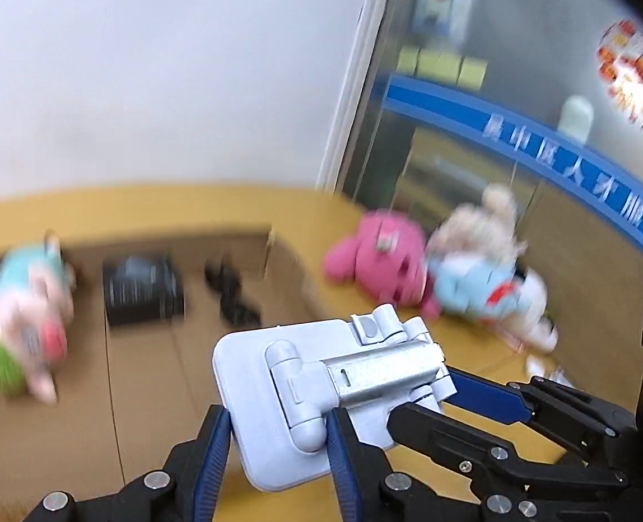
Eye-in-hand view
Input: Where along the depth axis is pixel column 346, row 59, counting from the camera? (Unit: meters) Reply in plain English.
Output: From the viewpoint of this photo, pixel column 346, row 59 is 0.896 m away.
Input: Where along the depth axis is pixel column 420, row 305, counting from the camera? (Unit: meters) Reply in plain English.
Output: From the viewpoint of this photo, pixel column 420, row 305 is 0.600 m away.
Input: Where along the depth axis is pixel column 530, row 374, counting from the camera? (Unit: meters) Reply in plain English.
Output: From the viewpoint of this photo, pixel column 530, row 374 is 0.531 m away.
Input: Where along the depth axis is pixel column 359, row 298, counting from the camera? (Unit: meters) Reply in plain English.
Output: From the viewpoint of this photo, pixel column 359, row 298 is 0.582 m away.
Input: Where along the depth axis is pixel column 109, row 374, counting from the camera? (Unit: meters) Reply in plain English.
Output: From the viewpoint of this photo, pixel column 109, row 374 is 0.301 m away.
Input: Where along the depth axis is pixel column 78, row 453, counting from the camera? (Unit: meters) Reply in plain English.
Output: From the viewpoint of this photo, pixel column 78, row 453 is 0.215 m away.
